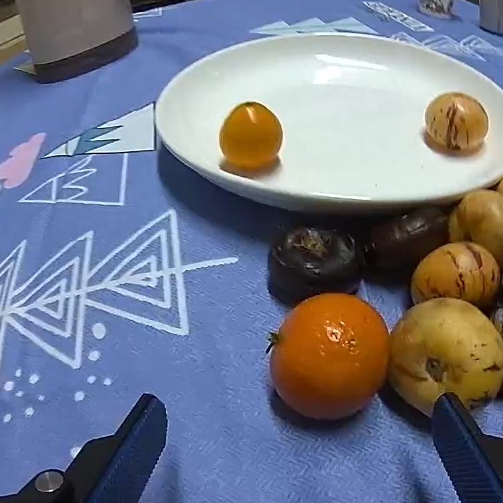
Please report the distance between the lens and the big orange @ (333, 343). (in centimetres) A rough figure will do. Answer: Maybe 13 cm.
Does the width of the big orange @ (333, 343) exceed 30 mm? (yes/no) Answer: Yes.
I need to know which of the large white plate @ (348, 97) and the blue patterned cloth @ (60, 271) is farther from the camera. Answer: The large white plate is the more distant one.
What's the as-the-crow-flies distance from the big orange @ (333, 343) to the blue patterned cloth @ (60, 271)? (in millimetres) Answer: Close to 165 mm.
